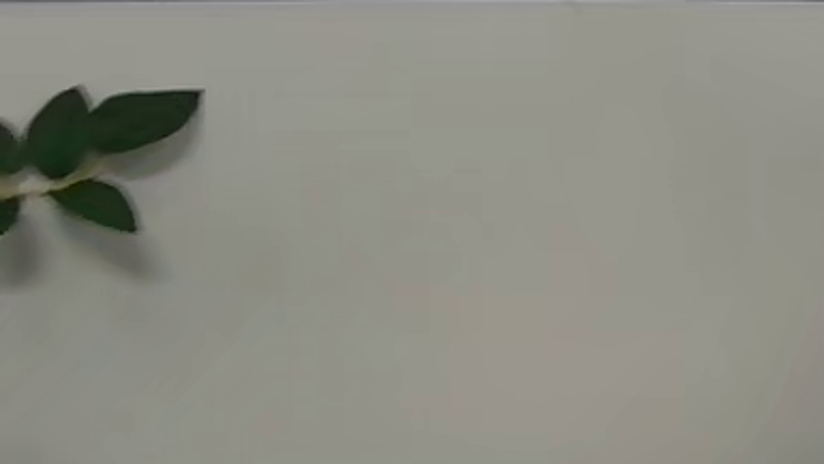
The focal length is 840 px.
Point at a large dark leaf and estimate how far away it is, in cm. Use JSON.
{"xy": [129, 120], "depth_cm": 45.6}
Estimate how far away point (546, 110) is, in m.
0.592
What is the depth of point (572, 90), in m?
0.610
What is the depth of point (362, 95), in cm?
53.6
